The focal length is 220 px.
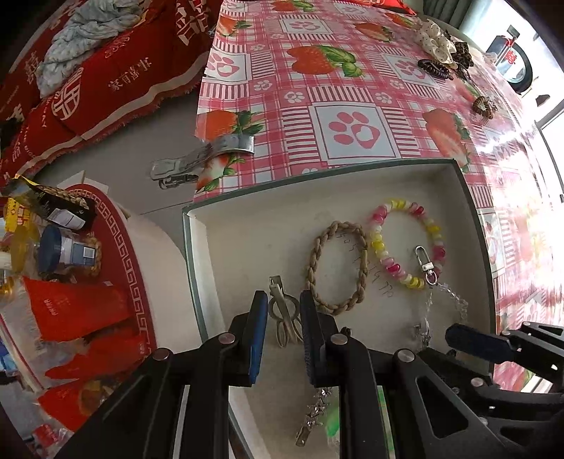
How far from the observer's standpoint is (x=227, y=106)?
0.18m

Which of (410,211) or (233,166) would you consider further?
(233,166)

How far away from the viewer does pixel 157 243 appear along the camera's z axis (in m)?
0.48

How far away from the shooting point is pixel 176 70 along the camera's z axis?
572 mm

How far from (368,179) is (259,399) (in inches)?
6.97

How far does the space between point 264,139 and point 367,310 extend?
0.16m

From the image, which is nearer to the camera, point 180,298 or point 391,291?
point 391,291

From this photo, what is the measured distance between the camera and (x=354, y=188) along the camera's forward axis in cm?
14.4

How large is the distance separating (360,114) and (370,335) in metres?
0.19

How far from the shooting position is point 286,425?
12.5cm

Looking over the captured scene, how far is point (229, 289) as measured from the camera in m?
0.14

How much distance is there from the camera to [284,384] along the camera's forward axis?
131 mm

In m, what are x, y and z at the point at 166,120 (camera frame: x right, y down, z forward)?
(-0.544, -0.553, 0.782)

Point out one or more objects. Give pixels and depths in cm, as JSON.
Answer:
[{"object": "silver metal hair clip", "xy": [282, 311], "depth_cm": 13.9}]

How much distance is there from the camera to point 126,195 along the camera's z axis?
0.75m

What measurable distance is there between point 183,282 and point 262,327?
49.8 cm

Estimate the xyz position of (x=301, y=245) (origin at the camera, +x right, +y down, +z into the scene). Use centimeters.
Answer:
(1.1, 0.3, 14.7)

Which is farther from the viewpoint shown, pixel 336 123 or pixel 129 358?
pixel 129 358
